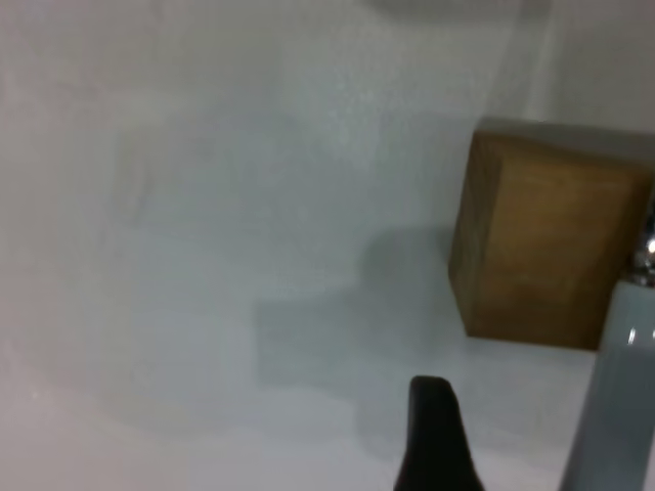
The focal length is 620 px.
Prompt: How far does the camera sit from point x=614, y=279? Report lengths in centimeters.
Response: 11.2 centimeters.

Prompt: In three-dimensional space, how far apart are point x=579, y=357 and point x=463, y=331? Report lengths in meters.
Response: 0.028 meters.

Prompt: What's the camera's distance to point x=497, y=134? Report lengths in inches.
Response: 5.1 inches.

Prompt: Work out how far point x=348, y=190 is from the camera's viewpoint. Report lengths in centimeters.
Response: 13.8 centimeters.

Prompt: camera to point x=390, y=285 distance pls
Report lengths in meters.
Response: 0.145 meters.

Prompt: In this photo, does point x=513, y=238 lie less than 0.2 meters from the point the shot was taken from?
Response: Yep.

